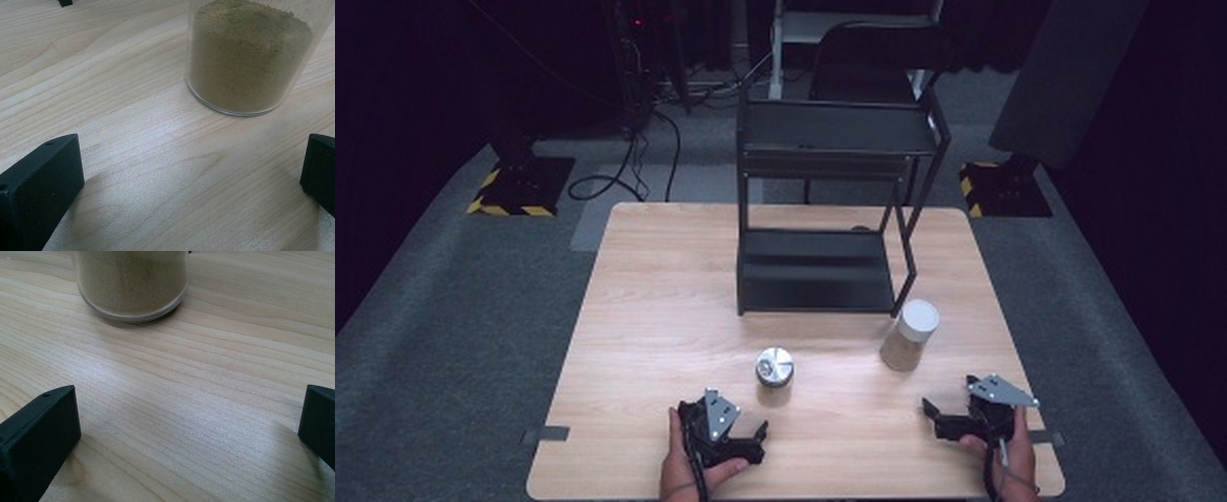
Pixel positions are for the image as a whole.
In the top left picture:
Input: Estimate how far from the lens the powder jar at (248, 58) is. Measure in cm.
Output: The depth is 11.9 cm.
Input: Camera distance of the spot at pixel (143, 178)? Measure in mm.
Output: Approximately 132 mm.
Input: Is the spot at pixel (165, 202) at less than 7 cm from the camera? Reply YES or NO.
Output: NO
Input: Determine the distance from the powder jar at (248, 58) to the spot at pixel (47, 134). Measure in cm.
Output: Looks like 13.3 cm.
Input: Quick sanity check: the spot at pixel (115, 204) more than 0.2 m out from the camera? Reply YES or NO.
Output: NO
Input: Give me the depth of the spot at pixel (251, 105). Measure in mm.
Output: I'd estimate 147 mm.
